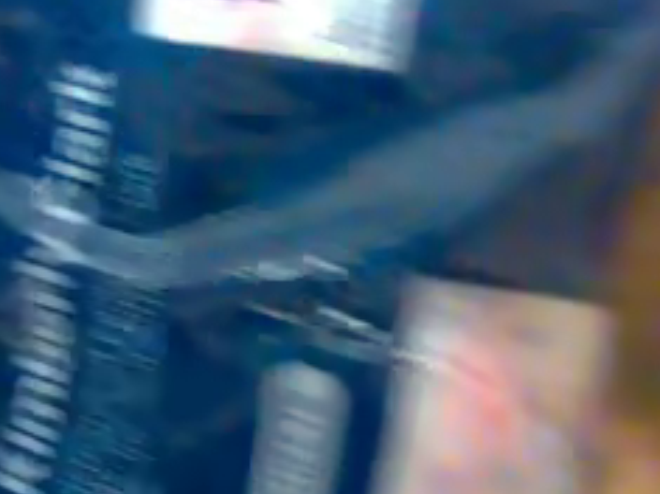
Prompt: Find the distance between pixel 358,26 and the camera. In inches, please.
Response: 3.3

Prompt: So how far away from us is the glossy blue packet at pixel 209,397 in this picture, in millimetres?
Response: 79

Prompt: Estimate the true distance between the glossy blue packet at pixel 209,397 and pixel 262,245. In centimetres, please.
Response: 1.4

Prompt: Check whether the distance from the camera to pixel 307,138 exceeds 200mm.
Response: no

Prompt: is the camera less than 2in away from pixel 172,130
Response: no

